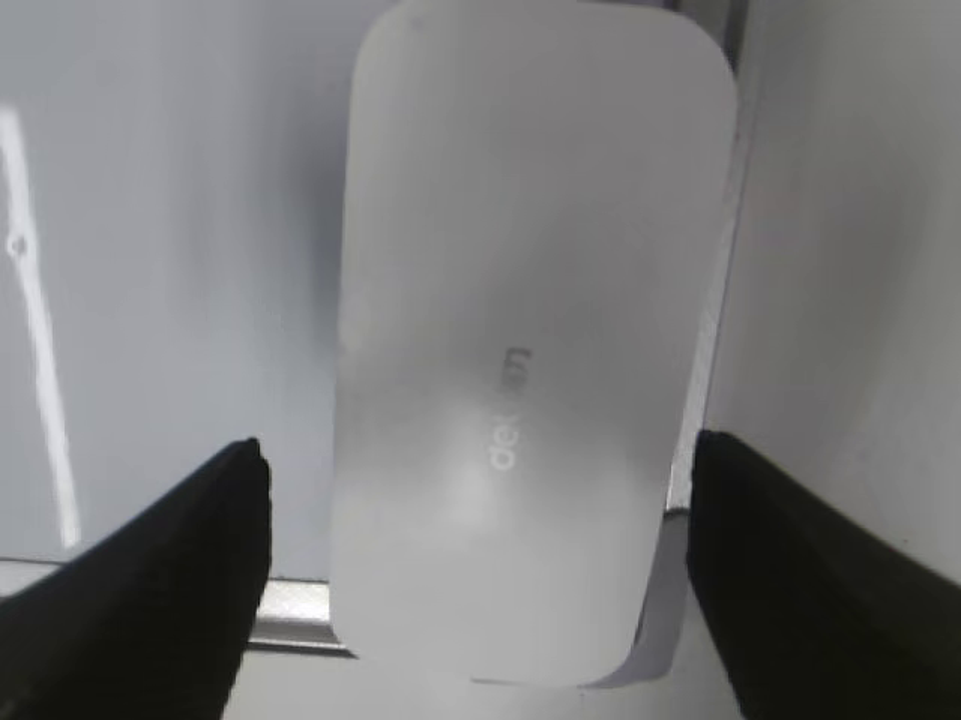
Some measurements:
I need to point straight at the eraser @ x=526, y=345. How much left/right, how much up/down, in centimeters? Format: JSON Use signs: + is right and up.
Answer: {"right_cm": 1.0, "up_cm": 1.5}
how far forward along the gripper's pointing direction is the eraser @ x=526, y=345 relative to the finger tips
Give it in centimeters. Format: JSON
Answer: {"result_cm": 2.2}
